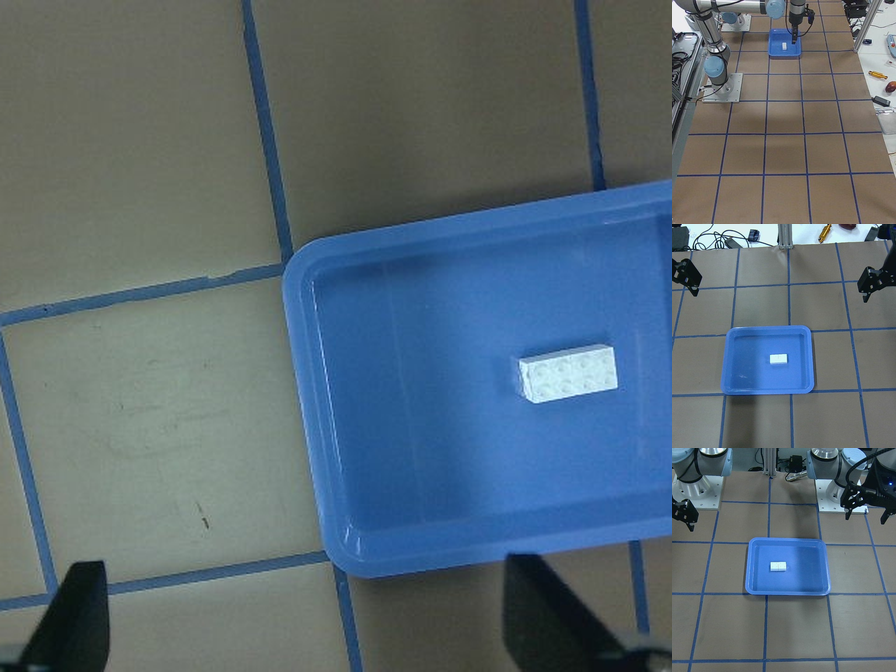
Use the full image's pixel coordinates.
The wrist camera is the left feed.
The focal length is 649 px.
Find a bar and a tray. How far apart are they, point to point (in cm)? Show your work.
Bar: pixel (567, 374), depth ≈ 48.8 cm
Tray: pixel (415, 448), depth ≈ 52.1 cm
Gap in the image plane ≈ 12.3 cm
Depth gap = 52.1 - 48.8 = 3.3 cm
Straight-line distance = √(gap in the image plane² + depth gap²) = √(12.3² + 3.3²) = 12.7 cm
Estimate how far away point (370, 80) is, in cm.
48.6
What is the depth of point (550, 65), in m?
0.480
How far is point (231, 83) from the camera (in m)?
0.489
